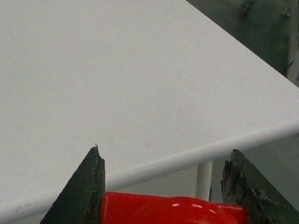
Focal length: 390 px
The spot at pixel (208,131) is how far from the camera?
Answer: Estimated at 504 millimetres.
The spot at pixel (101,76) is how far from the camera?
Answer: Estimated at 562 millimetres.
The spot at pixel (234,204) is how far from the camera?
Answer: Estimated at 89 millimetres.
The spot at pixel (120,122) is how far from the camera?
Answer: Estimated at 491 millimetres.
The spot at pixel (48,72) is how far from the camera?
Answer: Estimated at 548 millimetres.
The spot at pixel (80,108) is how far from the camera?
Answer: Estimated at 499 millimetres.
